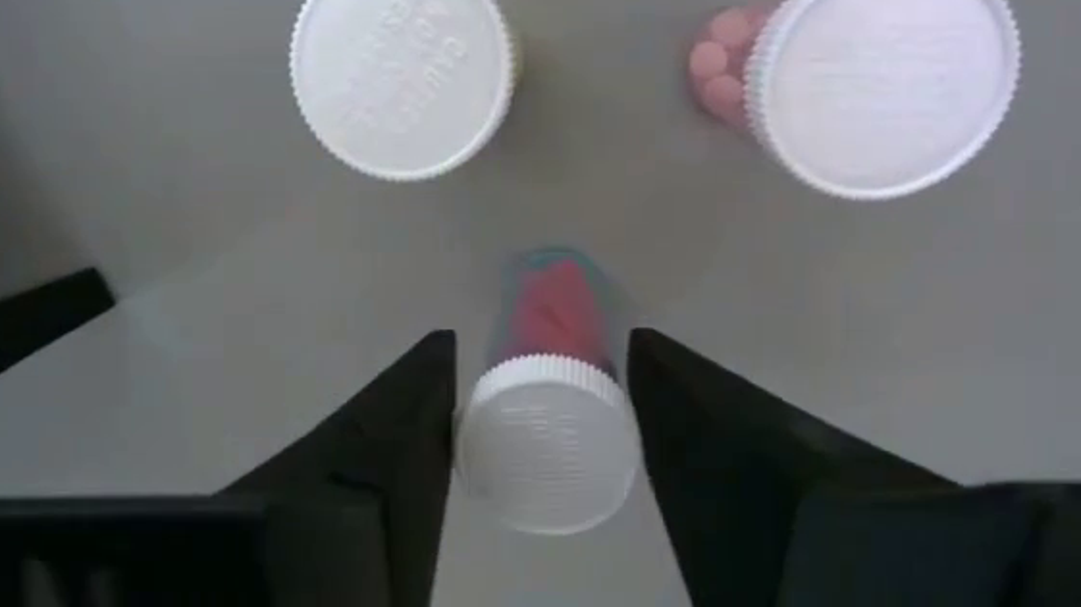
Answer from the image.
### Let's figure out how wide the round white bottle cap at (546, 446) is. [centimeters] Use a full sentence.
The real-world width of the round white bottle cap at (546, 446) is close to 2.5 centimeters.

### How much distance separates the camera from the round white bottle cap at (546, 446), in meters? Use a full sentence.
The round white bottle cap at (546, 446) sits 0.085 meters from the camera.

